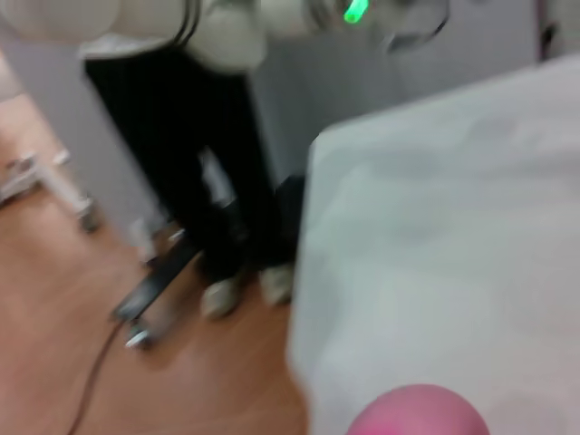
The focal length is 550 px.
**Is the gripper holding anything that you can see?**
No gripper or held object is clearly visible

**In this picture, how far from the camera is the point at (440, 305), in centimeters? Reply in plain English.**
That's 47.1 cm.

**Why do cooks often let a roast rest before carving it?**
Resting helps the meat keep more of its juices when it is cut.

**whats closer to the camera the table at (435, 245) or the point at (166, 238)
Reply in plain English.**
The table at (435, 245) sits closer.

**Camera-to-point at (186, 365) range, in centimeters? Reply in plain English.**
Roughly 147.2 cm from the viewpoint.

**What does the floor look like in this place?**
The floor is a smooth, orange-brown surface that looks like wood.

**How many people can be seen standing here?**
One person

